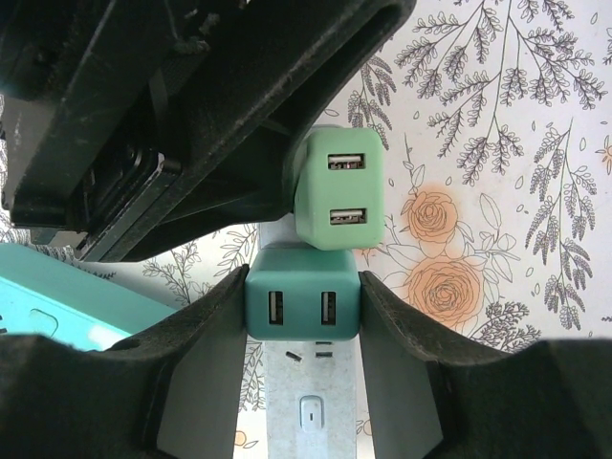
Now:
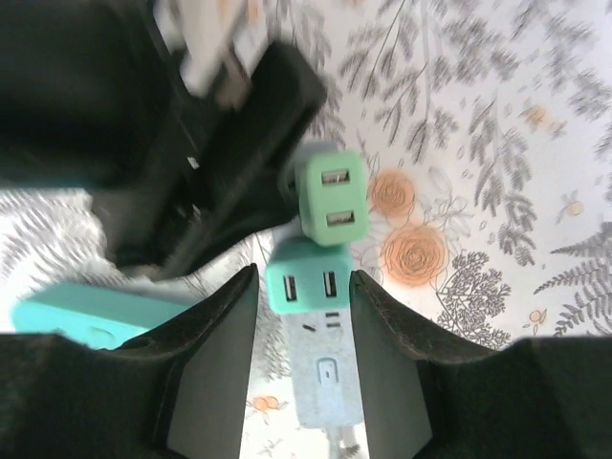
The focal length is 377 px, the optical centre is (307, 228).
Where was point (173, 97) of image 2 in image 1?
moved
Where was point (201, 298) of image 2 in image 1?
[180, 297]
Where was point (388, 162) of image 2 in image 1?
[434, 177]
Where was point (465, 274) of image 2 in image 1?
[498, 326]
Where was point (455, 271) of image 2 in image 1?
[487, 320]
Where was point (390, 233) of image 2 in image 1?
[420, 262]
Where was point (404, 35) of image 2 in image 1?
[479, 36]
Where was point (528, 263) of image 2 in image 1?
[573, 326]
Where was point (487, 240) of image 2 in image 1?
[530, 291]
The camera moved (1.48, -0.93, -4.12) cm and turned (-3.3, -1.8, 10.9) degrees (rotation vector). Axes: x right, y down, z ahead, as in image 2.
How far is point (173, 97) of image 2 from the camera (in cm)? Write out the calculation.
Same point in image 1: it moved, so can't triangulate
Estimated depth: about 8.7 cm
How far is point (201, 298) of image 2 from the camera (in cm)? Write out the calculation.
Same point in image 1: (180, 297)
Lens distortion: small
With the camera's turn undone = (180, 297) rotated by (3.3, 1.8, -10.9) degrees = (207, 295)
Shift in x = 207 - 201 = 6 px, too small to triangulate
Estimated depth: about 25.0 cm
